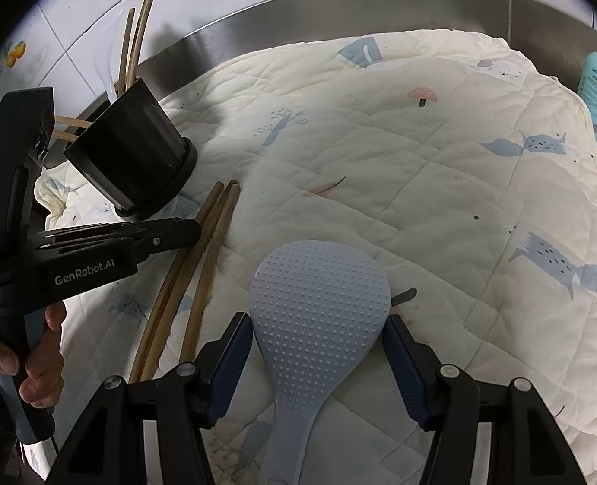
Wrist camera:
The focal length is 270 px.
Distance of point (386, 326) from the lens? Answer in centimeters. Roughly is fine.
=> roughly 11 centimeters
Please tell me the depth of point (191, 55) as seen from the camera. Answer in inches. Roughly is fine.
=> roughly 10 inches
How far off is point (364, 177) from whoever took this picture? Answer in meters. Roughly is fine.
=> roughly 0.17 meters
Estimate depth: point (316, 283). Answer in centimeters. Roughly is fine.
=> roughly 12 centimeters
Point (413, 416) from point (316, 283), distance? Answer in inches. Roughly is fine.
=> roughly 3 inches
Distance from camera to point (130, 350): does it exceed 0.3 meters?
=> no
